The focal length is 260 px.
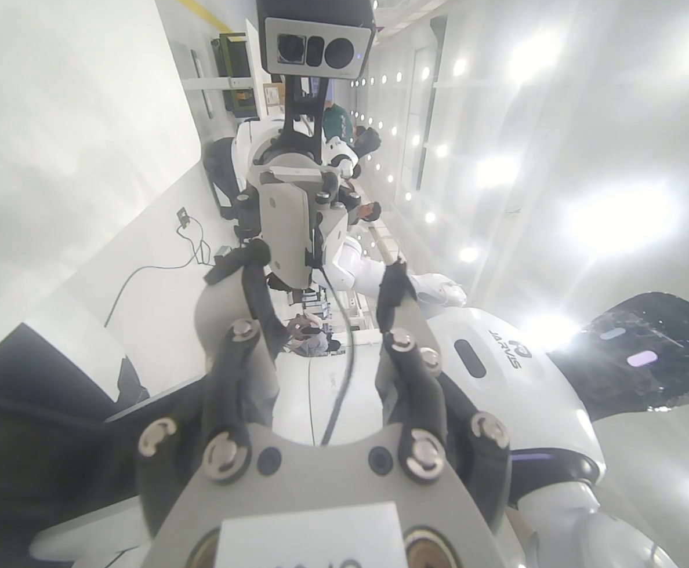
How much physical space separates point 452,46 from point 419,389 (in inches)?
249.82

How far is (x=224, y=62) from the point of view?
97.41 inches

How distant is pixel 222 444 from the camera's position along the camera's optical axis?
0.061 m

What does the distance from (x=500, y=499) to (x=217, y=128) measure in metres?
3.195

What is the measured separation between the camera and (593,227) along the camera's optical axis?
11.052 ft

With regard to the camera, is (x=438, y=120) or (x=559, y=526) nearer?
(x=559, y=526)

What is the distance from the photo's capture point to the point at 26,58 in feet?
0.714

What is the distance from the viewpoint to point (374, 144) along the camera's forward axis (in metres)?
2.423

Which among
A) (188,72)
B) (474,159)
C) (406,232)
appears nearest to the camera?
(188,72)

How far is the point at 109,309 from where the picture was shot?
1.105 meters

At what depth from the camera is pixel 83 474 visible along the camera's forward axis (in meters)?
0.513

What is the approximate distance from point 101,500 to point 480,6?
634.1 cm

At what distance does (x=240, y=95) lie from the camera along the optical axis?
2542 mm

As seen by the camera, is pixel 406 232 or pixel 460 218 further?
pixel 406 232

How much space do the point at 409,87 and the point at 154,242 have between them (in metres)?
6.290

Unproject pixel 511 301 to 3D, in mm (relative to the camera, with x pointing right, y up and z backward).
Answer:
(2843, -291, -4591)

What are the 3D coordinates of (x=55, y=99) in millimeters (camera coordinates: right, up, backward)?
(-294, 187, -242)
